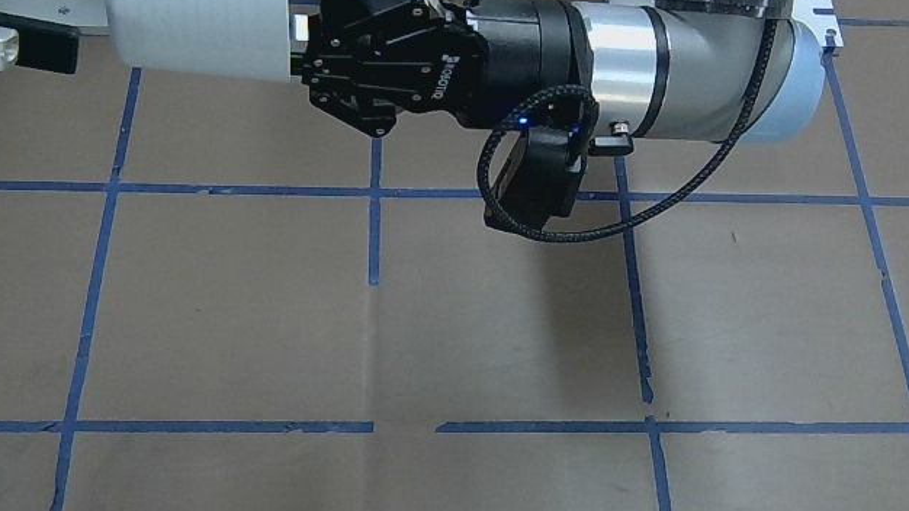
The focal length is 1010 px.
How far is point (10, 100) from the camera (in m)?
0.996
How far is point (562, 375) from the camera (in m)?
0.880
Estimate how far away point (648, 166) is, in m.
0.999
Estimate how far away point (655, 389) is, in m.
0.879
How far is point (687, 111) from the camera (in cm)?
57.5
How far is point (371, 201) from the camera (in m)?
0.964
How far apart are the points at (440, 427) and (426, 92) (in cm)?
36.9
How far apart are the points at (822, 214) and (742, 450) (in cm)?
26.8
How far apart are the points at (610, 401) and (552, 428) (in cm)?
5.7
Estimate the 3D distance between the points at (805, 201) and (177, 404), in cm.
61.9
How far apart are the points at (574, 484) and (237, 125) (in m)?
0.478
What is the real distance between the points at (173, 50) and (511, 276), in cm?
49.2
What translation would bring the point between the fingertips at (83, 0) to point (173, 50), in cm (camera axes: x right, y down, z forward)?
4.4, 2.4, 0.0
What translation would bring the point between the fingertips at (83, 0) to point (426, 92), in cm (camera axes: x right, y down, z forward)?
16.4, 3.0, 7.9
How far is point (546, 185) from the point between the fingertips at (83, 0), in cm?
24.6
